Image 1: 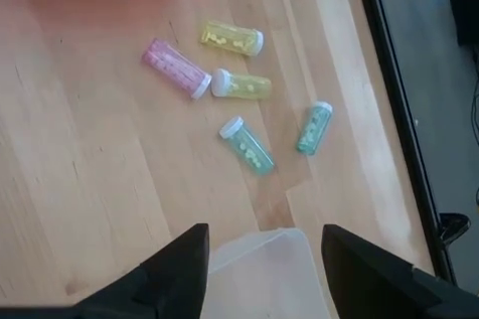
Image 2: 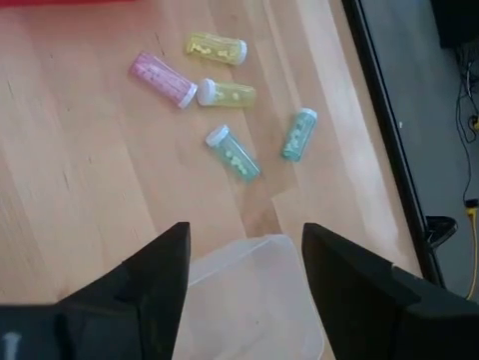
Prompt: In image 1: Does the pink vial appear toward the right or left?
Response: left

